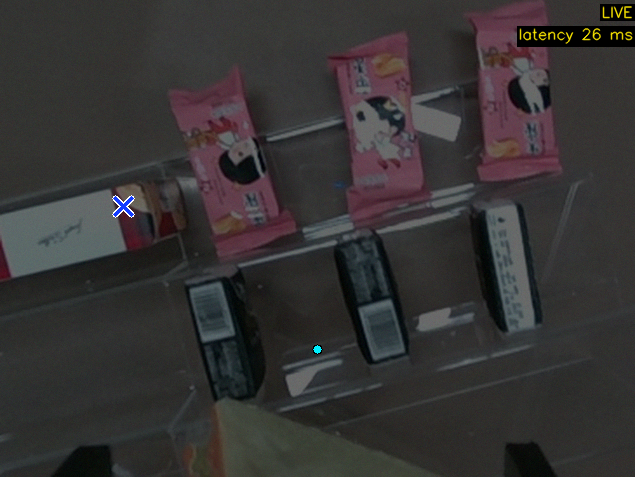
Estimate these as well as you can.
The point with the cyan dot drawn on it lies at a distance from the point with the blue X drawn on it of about 196 millimeters.
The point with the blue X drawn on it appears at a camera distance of 421 millimeters.
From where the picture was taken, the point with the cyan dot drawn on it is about 533 millimeters away.
